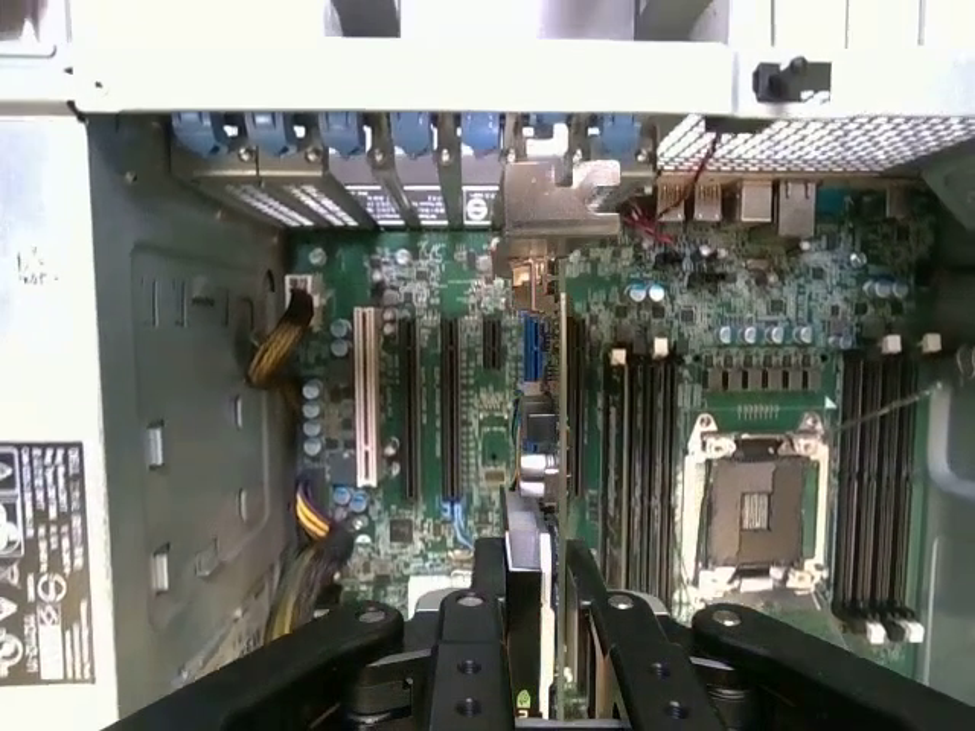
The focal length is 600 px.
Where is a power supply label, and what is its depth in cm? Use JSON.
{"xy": [46, 587], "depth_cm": 15.2}
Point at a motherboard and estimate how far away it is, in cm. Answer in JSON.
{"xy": [728, 358], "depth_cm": 30.1}
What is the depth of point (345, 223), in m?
0.275
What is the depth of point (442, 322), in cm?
29.0
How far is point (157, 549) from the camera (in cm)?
17.6
